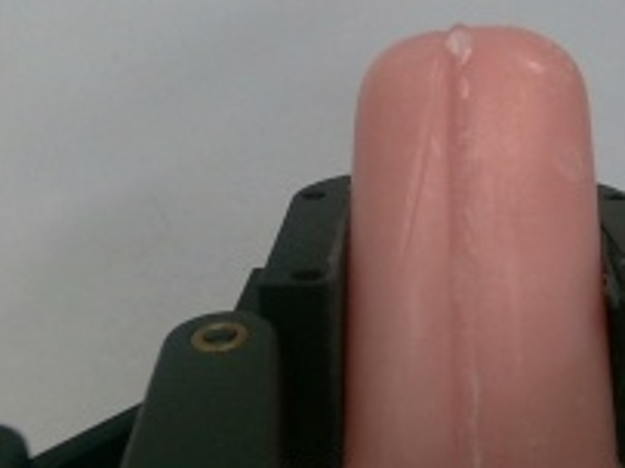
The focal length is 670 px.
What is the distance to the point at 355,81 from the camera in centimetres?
19.1

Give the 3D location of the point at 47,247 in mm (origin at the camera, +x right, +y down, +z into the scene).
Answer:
(-63, 4, 173)

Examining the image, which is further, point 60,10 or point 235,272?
point 60,10

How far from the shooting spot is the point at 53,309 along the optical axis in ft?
0.55

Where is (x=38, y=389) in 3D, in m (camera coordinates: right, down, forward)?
(-0.061, 0.035, 0.160)

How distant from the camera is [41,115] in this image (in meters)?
0.19

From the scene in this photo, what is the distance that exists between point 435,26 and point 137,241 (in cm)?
10.5

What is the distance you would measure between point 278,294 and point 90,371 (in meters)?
0.10

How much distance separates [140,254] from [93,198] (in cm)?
2.0

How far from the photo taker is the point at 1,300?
169mm

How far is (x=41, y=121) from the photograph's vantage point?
188 millimetres

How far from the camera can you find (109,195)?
17.9cm

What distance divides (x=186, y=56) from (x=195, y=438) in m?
0.15

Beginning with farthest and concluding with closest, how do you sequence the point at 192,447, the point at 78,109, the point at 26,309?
the point at 78,109 > the point at 26,309 > the point at 192,447

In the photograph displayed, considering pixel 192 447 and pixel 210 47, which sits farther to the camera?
pixel 210 47

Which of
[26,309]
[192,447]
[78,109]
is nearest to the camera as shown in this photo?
[192,447]

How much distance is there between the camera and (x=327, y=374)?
0.260 feet

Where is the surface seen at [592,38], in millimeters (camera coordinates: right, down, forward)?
(86, -60, 196)

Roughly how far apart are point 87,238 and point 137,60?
54 millimetres

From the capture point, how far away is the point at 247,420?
64mm

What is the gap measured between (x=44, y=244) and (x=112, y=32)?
2.54 inches

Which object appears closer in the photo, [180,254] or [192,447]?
[192,447]

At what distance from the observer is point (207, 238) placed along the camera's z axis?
0.17 meters
